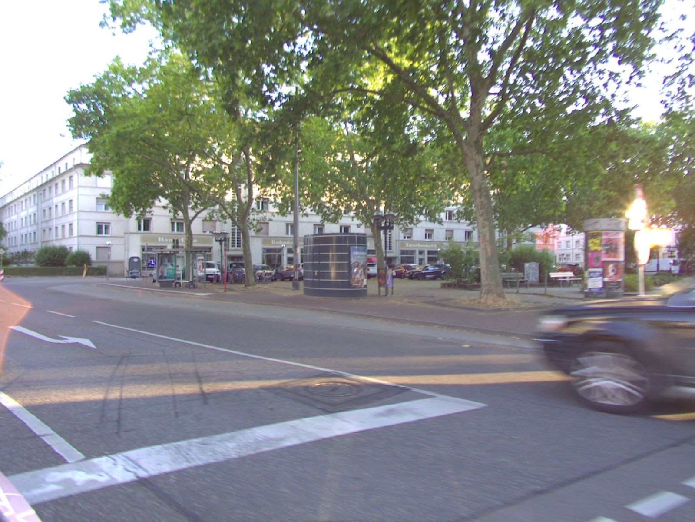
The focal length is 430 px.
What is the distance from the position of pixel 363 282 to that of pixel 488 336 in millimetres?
8642

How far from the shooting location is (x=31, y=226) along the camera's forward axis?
7082 cm

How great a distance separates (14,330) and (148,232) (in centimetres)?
4053

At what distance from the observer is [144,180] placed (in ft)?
105

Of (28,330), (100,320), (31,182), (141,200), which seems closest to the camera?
(28,330)

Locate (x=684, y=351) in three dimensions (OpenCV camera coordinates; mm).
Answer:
(3401, 886, 4478)

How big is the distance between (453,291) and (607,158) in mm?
8963

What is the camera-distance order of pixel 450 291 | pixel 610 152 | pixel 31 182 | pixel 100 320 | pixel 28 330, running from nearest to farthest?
pixel 28 330
pixel 100 320
pixel 610 152
pixel 450 291
pixel 31 182

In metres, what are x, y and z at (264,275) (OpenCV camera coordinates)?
(-6.52, 1.08, 33.93)

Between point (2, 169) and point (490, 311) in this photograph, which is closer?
point (490, 311)

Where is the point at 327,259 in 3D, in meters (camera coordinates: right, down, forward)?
(-0.84, -0.08, 18.39)

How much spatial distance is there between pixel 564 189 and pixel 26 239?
8706 centimetres

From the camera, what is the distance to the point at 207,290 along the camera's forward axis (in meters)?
26.8

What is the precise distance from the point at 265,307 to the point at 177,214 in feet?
85.2

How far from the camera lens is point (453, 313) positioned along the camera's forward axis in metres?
13.7

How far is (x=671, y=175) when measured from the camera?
1671cm

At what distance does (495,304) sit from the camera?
15171mm

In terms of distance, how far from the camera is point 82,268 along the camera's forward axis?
151 feet

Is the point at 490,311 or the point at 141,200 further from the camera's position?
the point at 141,200

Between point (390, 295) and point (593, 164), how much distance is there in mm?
9903

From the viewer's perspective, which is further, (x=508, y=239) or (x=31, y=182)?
(x=31, y=182)

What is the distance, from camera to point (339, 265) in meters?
18.2

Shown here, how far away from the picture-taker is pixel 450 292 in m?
22.1
